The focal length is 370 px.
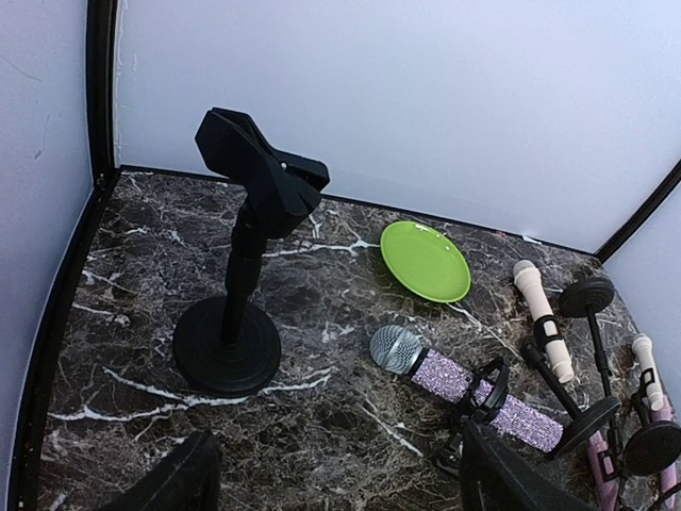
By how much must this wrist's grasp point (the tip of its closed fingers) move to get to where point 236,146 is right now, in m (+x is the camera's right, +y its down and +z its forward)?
(-0.052, -0.112, 0.089)

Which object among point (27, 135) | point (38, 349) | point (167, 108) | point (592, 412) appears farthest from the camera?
point (167, 108)

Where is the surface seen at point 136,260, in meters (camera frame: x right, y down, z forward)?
(-0.222, 0.004, 0.375)

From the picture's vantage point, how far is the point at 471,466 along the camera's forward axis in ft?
0.267

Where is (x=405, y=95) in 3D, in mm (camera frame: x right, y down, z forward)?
(105, -229, 475)

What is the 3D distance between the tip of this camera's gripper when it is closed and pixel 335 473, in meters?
0.253

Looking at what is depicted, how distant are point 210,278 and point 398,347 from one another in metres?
0.218

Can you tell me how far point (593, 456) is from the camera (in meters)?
0.366

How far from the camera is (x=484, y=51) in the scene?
428mm

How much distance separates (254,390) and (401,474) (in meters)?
0.169

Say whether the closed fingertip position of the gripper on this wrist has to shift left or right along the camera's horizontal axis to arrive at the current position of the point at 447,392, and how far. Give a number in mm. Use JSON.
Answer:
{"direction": "right", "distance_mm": 117}

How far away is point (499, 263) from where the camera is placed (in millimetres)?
612

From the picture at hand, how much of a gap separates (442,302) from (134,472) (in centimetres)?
42.6

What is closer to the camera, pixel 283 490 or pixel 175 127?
pixel 283 490

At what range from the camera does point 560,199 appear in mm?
677

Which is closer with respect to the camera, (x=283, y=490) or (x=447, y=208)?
(x=283, y=490)

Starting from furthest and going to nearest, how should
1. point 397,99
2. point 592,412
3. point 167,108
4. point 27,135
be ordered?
point 397,99, point 167,108, point 592,412, point 27,135

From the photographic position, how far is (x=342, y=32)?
396 millimetres

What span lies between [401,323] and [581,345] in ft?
1.278

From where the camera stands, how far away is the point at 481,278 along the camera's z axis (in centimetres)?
56.4

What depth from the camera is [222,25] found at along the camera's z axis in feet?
1.200

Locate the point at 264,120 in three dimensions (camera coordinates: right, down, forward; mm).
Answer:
(-94, -189, 478)

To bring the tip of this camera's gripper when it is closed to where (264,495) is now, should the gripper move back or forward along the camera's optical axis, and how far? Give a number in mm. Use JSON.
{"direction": "forward", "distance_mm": 173}

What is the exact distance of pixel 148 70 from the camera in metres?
0.389

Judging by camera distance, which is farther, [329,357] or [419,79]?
[419,79]

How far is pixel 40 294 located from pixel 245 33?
391 mm

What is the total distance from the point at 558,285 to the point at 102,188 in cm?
83.4
